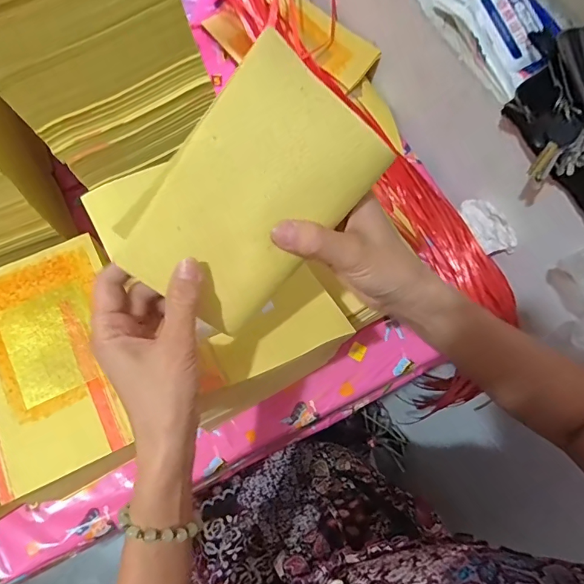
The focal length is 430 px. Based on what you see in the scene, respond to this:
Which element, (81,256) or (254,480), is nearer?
(81,256)

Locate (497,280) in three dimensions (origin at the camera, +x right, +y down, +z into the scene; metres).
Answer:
(0.249, -0.011, 0.556)

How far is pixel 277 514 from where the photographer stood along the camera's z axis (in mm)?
537

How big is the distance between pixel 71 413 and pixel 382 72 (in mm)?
605

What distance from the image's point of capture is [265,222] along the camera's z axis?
284 millimetres

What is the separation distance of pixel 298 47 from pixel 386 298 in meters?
0.50

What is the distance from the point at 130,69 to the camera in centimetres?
37.8

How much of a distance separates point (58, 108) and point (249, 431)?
1.188 ft

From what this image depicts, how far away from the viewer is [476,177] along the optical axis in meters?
0.57

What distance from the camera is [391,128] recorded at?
0.63 metres

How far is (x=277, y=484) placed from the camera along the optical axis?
1.996ft

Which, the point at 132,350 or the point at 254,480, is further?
the point at 254,480

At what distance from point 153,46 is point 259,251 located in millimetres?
218

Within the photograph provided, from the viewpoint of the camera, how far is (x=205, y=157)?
0.879ft

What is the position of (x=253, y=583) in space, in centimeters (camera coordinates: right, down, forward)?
(-4.3, 32.6, 45.4)

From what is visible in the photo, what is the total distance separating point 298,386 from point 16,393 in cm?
29.2

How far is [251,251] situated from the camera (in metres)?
0.29

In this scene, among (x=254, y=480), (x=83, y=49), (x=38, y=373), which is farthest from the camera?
(x=254, y=480)

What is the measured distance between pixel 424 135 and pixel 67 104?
1.516ft

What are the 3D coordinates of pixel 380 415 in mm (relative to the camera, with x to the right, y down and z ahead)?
(219, 312, 1083)

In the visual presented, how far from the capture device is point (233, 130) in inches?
10.48

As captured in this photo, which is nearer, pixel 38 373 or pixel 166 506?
pixel 166 506

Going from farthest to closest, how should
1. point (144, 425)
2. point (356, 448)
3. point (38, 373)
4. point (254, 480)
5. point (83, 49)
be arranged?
point (356, 448), point (254, 480), point (38, 373), point (83, 49), point (144, 425)
